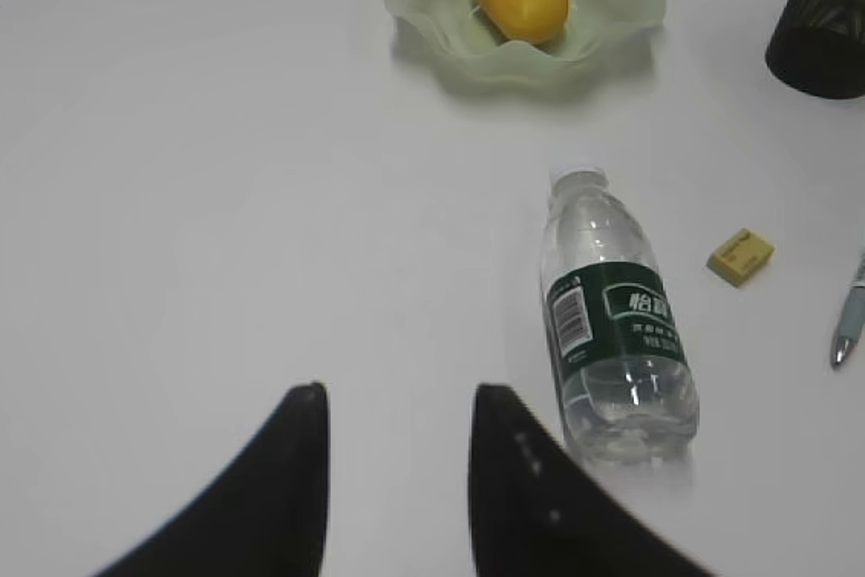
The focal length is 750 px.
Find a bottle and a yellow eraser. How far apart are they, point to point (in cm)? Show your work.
Bottle: at (628, 398), depth ≈ 33.9 cm
Yellow eraser: at (737, 260), depth ≈ 43.5 cm
Gap across the image ≈ 11.0 cm
Depth gap = 43.5 − 33.9 = 9.6 cm
Distance = √(gap across the image² + depth gap²) = √(11.0² + 9.6²) = 14.6 cm
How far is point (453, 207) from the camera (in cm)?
47.9
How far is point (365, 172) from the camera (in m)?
0.50
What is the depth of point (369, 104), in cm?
54.5
